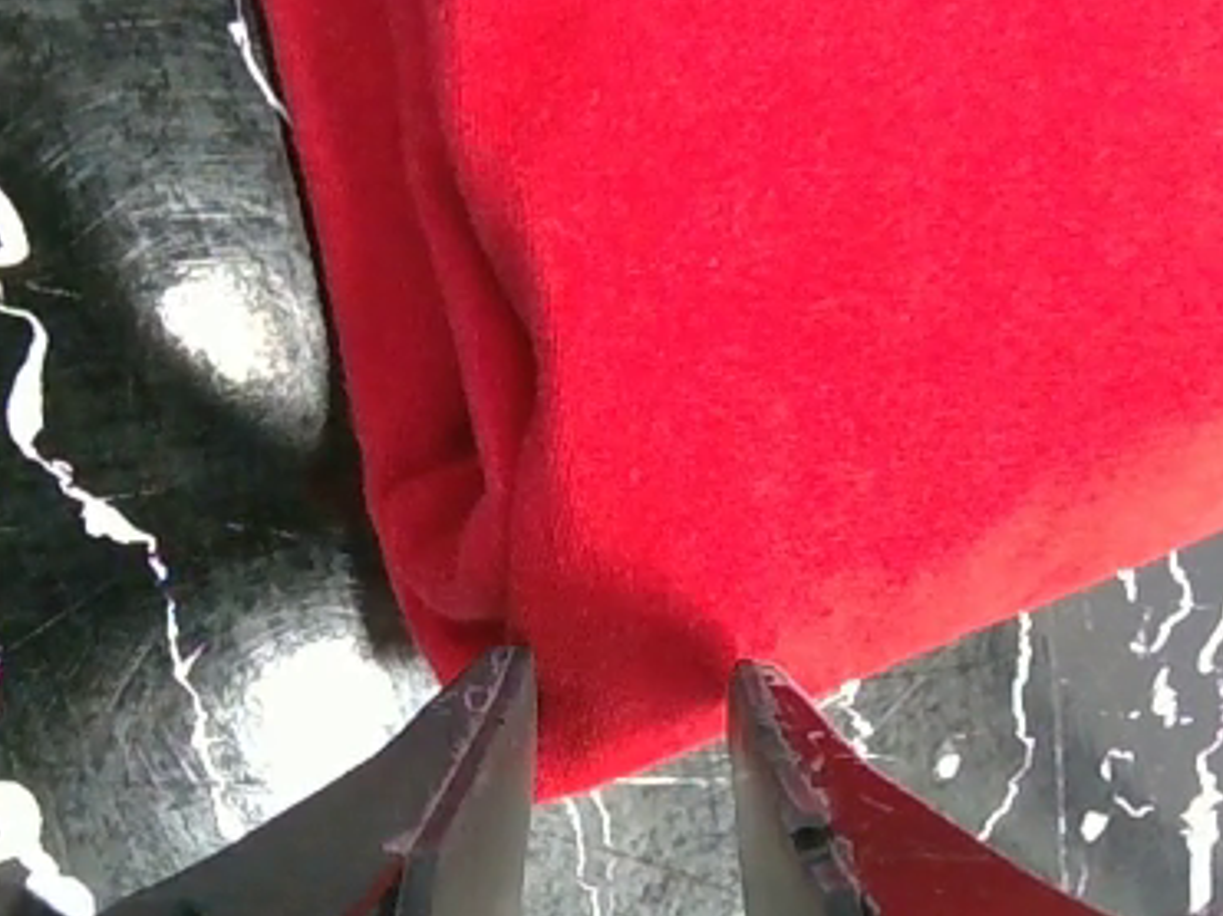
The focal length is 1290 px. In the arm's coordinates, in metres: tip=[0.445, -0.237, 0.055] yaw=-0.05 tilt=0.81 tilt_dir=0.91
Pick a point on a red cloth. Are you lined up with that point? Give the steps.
Red cloth: at (901, 176)
Spot straight below the gripper: (617, 684)
Error right in the image ≈ 0.043 m
Error up in the image ≈ 0.059 m
Image right, in the arm's axes = (cos(yaw), sin(yaw)) = (cos(-0.05), sin(-0.05)) = (0.999, -0.050)
Image up, in the arm's axes = (-sin(yaw), cos(yaw)) = (0.050, 0.999)
Move = error right × image right + error up × image up = 0.043 × (0.999, -0.050) + 0.059 × (0.050, 0.999) = (0.046, 0.057) m
Target = tip + move = (0.445, -0.237) + (0.046, 0.057) = (0.491, -0.180) m
Distance to move = √(0.046² + 0.057²) = 0.073 m
Lined up (within 0.02 m)? 0.073 ≥ 0.02, so no
